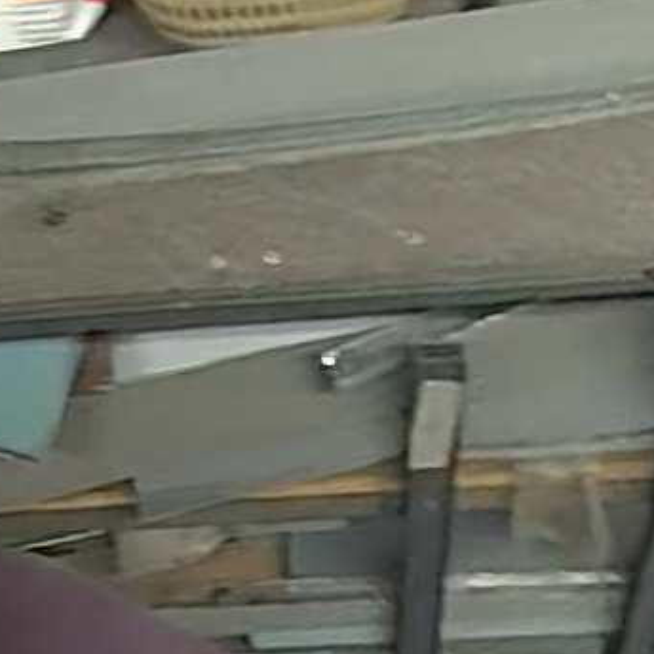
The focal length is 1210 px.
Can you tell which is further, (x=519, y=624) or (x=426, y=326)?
(x=519, y=624)

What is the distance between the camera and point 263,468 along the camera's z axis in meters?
0.729

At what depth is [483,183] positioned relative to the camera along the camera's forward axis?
1.897ft

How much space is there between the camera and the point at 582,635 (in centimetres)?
90.6

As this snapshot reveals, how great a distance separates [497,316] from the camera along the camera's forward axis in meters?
0.686

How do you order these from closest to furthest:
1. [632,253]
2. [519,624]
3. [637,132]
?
[632,253] → [637,132] → [519,624]

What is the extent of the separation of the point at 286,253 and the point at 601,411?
10.25 inches

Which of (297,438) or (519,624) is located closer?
(297,438)

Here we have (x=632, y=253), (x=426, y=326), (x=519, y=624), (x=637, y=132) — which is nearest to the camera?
(x=632, y=253)

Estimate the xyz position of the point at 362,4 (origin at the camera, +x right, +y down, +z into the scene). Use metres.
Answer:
(0.018, -0.166, 0.613)

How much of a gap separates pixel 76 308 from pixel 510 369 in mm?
277

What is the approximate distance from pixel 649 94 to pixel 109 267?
28.1cm

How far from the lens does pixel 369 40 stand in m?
0.618

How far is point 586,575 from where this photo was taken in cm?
87.5

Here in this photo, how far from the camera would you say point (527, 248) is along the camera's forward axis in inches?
21.60

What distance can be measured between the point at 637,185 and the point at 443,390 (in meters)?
0.167

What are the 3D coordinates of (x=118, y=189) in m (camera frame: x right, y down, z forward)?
(-0.102, -0.068, 0.586)

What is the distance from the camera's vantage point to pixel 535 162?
58.7 centimetres

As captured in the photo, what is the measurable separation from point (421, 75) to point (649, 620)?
18.82 inches

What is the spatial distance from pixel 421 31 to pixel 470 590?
0.426 meters

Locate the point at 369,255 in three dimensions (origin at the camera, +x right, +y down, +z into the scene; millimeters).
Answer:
(19, -32, 547)

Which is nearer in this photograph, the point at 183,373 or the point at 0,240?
the point at 0,240

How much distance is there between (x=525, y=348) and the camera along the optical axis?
70.2 centimetres
